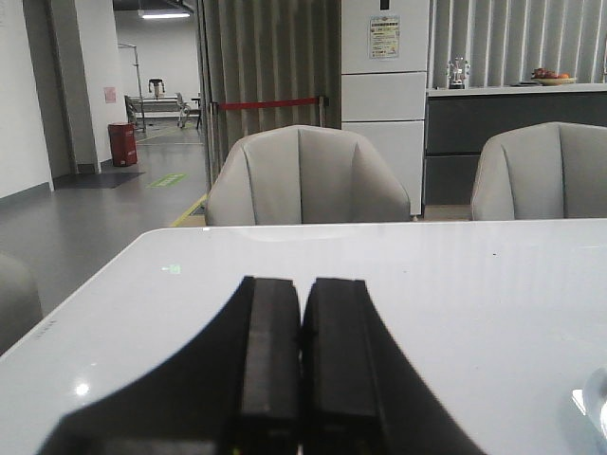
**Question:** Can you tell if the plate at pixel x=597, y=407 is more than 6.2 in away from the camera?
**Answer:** Yes.

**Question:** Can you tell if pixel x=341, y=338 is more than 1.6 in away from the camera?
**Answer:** Yes.

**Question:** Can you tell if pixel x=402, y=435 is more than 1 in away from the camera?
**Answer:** Yes.

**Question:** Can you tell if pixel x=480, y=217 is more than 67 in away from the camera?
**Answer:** No.

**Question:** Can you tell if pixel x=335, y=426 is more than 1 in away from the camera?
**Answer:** Yes.

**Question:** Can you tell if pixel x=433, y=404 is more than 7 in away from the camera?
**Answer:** No.

